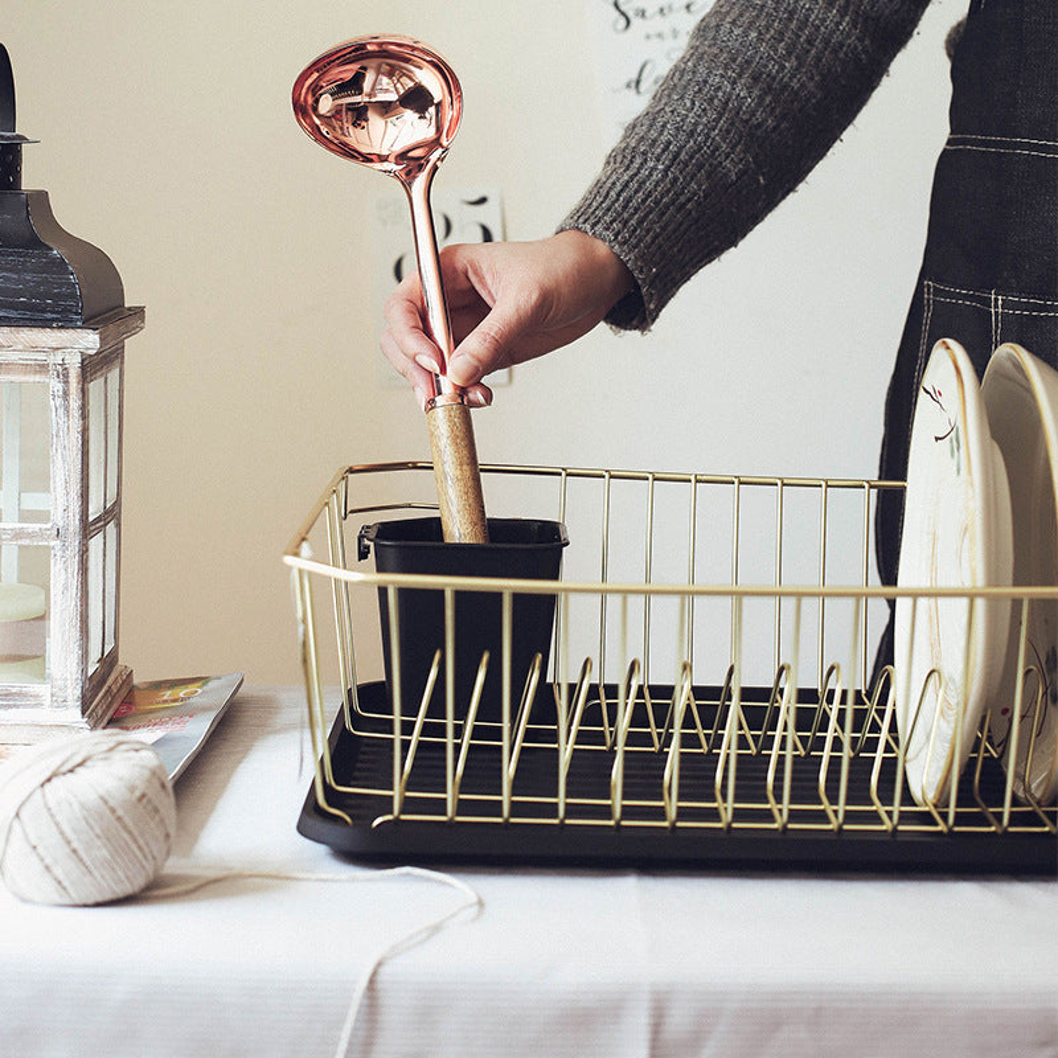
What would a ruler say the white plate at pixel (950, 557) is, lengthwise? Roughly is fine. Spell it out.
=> twenty-three centimetres
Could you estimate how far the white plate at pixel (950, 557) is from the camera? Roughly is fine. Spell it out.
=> ninety-two centimetres
